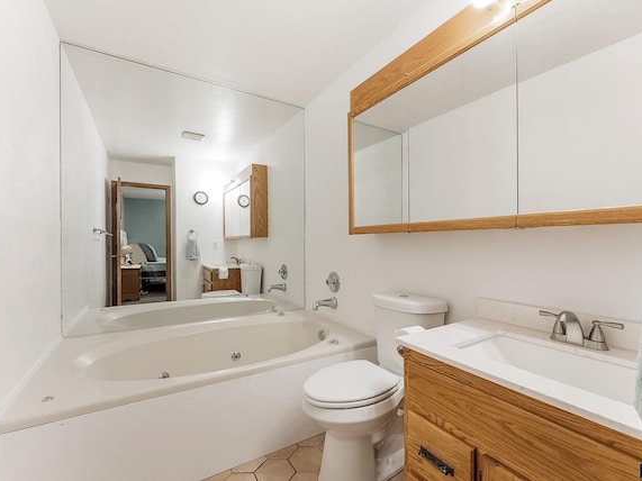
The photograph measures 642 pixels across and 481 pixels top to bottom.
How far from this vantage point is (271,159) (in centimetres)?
289

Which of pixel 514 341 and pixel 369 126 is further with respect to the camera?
pixel 369 126

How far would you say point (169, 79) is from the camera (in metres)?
2.19

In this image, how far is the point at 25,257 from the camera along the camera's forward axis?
50.2 inches

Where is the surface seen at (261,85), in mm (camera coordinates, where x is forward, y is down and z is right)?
(2361, -1226, -469)

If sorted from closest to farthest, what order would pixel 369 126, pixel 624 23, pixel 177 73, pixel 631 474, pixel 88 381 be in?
pixel 631 474, pixel 624 23, pixel 88 381, pixel 369 126, pixel 177 73

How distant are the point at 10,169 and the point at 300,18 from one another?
1.49m

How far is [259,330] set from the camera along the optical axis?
235cm

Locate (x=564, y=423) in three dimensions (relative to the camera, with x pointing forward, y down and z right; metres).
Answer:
(0.61, 0.39, 0.52)

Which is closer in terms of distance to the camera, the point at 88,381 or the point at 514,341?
the point at 514,341

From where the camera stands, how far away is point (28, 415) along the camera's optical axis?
1.08 m

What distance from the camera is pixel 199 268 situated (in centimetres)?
254

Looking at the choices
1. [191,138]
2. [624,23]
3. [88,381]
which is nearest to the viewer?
[624,23]

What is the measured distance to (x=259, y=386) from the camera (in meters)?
1.50

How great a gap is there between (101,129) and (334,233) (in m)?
1.97

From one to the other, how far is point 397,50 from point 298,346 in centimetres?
216

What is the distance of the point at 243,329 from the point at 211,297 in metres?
0.49

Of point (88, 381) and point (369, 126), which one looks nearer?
point (88, 381)

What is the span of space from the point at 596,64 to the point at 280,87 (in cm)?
199

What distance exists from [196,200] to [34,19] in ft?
4.39

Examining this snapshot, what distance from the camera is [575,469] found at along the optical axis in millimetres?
590

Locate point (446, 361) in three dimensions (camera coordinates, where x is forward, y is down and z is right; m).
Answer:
(0.85, 0.35, 0.37)

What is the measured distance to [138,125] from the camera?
240cm
